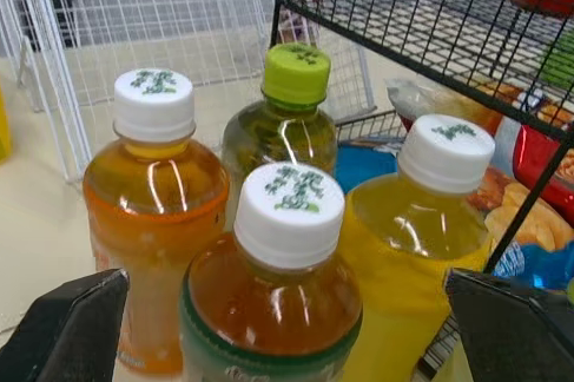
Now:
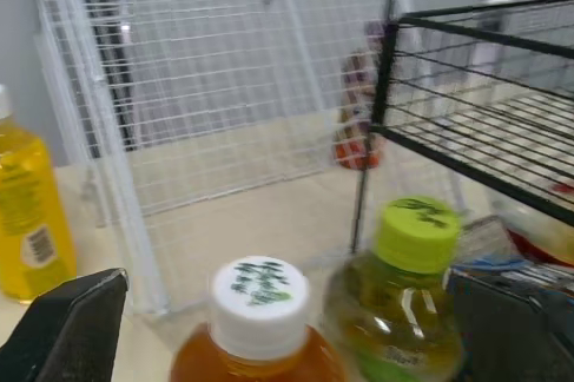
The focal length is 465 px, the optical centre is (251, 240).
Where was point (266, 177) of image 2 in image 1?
[203, 78]
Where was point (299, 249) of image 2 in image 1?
hidden
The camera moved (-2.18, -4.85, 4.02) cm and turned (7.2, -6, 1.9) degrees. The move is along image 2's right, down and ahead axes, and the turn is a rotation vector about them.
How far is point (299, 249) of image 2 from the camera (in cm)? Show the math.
In image 1: hidden, so can't triangulate
Depth by eye ≈ 41.6 cm
